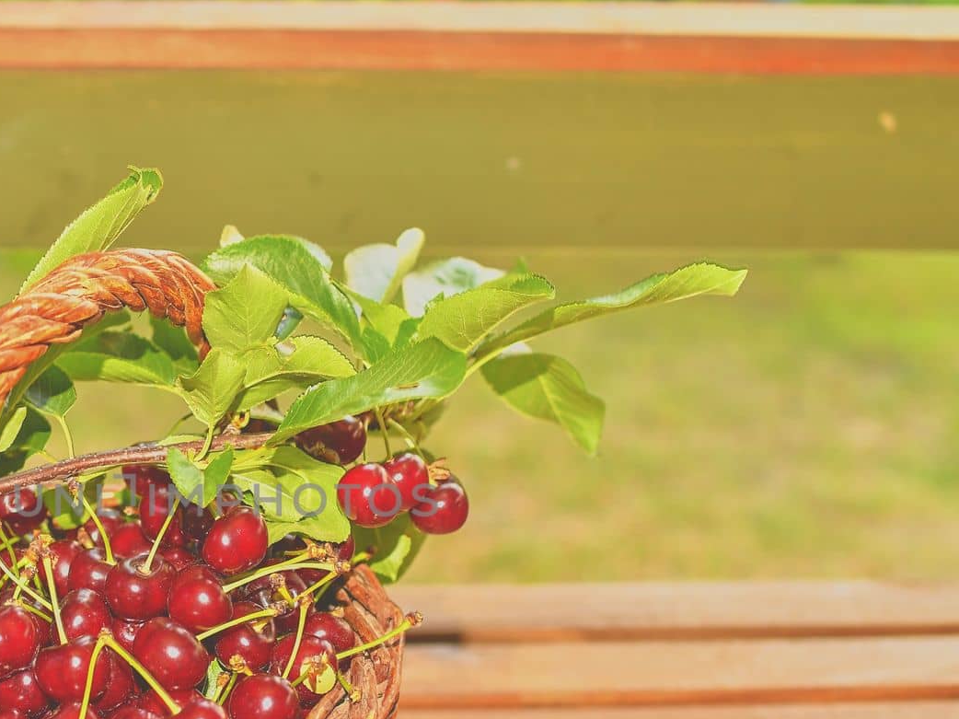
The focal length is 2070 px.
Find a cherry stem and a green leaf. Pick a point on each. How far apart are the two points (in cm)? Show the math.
Cherry stem: at (87, 682), depth ≈ 62.8 cm
Green leaf: at (617, 302), depth ≈ 63.2 cm
Offset across the image ≈ 19.8 cm
Depth offset = 63.2 − 62.8 = 0.4 cm
Distance = √(offset across the image² + depth offset²) = √(19.8² + 0.4²) = 19.8 cm
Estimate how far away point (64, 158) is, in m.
0.947
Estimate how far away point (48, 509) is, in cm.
72.5
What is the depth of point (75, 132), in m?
0.942
